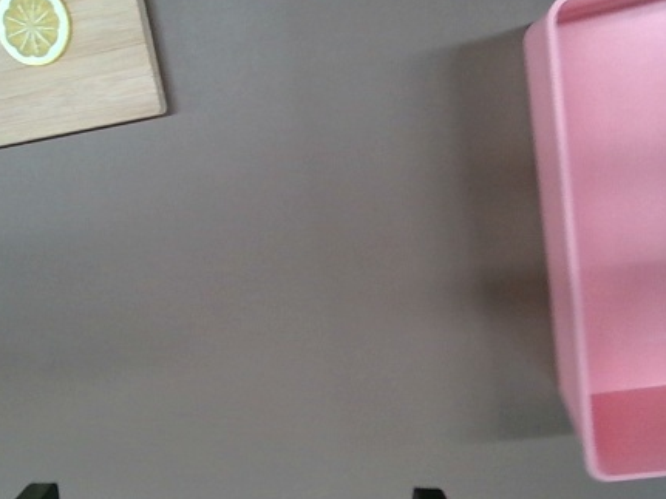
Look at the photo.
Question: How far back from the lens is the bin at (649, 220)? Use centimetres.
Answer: 47.4 cm

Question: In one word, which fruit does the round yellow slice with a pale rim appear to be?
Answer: Lemon

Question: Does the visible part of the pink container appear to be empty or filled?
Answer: It appears empty.

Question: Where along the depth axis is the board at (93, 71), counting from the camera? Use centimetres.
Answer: 45.4 cm

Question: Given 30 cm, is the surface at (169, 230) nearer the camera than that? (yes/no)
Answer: no

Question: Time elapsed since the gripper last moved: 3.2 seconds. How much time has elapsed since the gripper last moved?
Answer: 3.2 seconds

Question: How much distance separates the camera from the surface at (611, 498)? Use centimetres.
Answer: 54.0 cm

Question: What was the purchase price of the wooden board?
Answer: The photo cannot show that.

